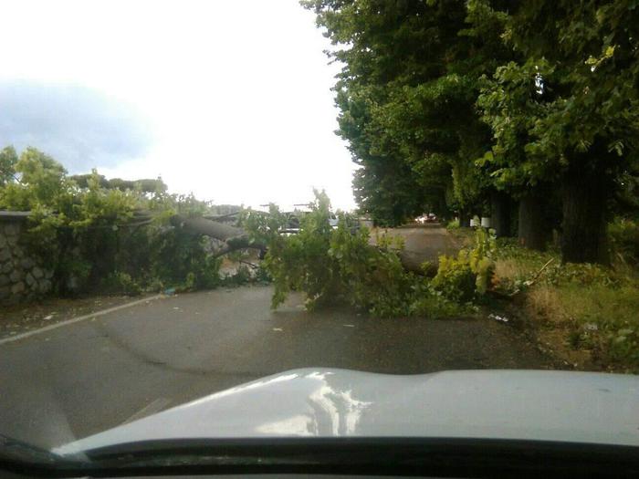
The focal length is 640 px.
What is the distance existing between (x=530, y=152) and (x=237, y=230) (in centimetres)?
782

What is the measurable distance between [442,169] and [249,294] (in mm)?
11212

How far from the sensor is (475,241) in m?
13.1

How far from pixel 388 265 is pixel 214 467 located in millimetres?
8636

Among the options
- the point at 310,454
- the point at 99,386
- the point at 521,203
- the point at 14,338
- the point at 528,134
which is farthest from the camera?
the point at 521,203

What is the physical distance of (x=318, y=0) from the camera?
18.2 meters

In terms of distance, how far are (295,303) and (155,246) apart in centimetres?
458

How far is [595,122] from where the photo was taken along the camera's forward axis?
7707 mm

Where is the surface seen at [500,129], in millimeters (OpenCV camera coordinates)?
(3008, -1833, 10703)

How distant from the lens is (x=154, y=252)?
49.2 ft

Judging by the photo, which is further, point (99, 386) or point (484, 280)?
point (484, 280)

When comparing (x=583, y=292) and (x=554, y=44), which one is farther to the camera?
(x=583, y=292)

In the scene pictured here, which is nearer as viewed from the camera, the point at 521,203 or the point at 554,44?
the point at 554,44

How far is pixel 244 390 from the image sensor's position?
11.8 ft

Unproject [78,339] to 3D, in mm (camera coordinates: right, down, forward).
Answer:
(-3296, 1376, 8836)

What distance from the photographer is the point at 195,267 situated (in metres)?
14.9

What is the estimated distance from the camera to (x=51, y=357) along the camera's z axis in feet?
25.7

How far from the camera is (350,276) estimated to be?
1094 cm

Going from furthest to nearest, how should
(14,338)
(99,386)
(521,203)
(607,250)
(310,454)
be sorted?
(521,203) > (607,250) > (14,338) > (99,386) > (310,454)

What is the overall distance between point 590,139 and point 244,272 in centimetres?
934

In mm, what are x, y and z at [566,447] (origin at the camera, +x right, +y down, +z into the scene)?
(844, 711, 2203)

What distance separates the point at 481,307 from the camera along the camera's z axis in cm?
1059

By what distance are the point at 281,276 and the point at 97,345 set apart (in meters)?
3.55
